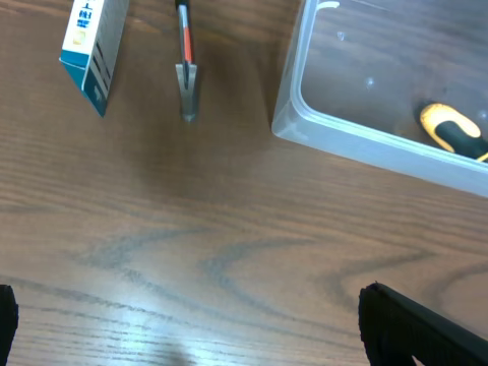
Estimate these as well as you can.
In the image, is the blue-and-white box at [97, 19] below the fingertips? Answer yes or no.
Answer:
No.
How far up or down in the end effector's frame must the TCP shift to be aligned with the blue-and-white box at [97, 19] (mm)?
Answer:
In the tool frame, the vertical correction needed to align with the blue-and-white box at [97, 19] is 74 mm up.
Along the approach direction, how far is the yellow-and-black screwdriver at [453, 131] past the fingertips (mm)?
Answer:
For the fingertips to be even with the yellow-and-black screwdriver at [453, 131], the arm must advance 218 mm.
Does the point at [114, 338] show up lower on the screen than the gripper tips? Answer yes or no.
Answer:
Yes.
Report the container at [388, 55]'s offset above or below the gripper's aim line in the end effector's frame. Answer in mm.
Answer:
For the arm to point straight at the container at [388, 55], its up/down shift in the gripper frame is 43 mm up.
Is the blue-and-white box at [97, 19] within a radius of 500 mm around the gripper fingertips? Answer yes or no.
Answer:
yes
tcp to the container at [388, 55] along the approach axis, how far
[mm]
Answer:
Counting only the direction the gripper points, the container at [388, 55] is ahead of the jaw tips by 284 mm.
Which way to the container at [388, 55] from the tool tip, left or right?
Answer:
Compared with the jaws, the container at [388, 55] is off to the right.
